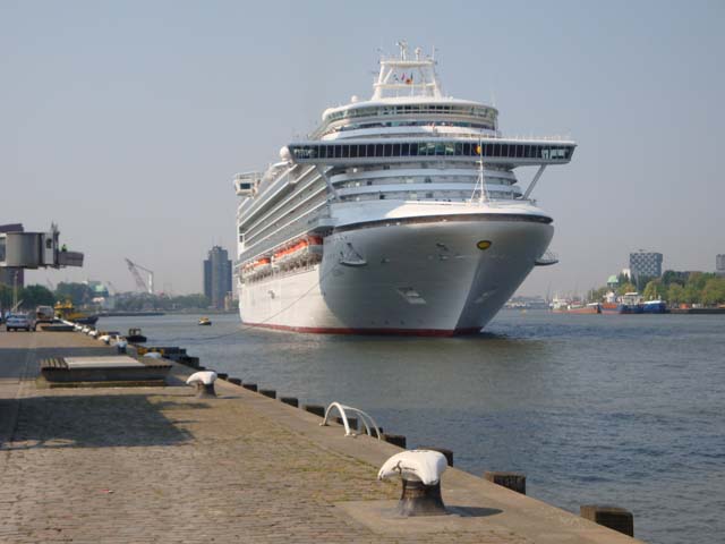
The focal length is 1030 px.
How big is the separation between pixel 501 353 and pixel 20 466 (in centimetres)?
4459

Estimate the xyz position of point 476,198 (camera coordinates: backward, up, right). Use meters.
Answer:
(-64.50, 4.56, 7.11)

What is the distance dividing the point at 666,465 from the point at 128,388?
14048 millimetres

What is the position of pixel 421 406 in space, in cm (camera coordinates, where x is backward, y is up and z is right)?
(-3244, -422, 187)

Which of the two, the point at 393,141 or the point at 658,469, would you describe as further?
the point at 393,141

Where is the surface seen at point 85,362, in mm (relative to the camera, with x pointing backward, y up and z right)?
(-29859, -2604, -8008)

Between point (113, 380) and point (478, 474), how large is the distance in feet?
40.8

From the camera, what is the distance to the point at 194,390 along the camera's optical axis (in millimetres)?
27141

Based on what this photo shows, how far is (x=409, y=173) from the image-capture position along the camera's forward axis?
6619 cm

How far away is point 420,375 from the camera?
141 feet

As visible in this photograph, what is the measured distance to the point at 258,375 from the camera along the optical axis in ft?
156

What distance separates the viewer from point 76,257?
18250mm

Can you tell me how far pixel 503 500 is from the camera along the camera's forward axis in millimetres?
12250

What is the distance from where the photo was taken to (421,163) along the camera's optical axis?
2633 inches

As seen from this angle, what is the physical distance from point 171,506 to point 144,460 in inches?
135

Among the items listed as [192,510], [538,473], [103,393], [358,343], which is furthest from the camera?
[358,343]

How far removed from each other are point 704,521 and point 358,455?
18.6ft

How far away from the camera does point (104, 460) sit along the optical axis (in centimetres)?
1495

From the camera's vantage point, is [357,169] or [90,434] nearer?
[90,434]

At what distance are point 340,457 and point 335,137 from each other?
191 ft

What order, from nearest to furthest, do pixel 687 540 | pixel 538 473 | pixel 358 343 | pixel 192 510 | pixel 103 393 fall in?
pixel 192 510 < pixel 687 540 < pixel 538 473 < pixel 103 393 < pixel 358 343

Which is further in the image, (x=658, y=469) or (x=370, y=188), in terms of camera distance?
(x=370, y=188)

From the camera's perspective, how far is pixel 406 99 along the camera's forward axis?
7281cm
